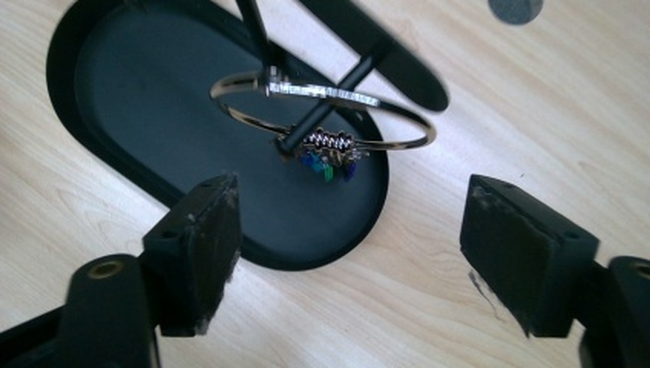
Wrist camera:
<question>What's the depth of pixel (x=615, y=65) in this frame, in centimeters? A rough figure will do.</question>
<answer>29</answer>
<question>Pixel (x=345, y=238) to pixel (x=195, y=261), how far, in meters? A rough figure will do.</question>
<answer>0.22</answer>
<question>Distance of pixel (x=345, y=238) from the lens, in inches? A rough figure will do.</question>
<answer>11</answer>
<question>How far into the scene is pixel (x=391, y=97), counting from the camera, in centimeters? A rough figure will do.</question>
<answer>29</answer>
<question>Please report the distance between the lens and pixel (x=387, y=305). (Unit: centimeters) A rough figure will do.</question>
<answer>29</answer>
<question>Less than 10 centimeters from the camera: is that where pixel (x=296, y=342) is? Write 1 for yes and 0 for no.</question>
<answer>0</answer>
